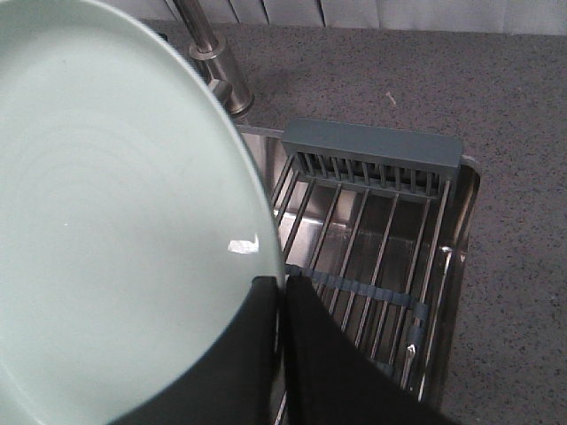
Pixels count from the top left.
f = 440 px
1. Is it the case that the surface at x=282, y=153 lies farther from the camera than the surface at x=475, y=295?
yes
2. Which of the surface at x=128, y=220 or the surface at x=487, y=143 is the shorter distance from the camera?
I'd say the surface at x=128, y=220.
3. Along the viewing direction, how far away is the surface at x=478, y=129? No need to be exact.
Estimated at 0.45 metres.
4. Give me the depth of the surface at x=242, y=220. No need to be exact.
About 0.15 metres.
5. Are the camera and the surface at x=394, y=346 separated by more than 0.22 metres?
yes
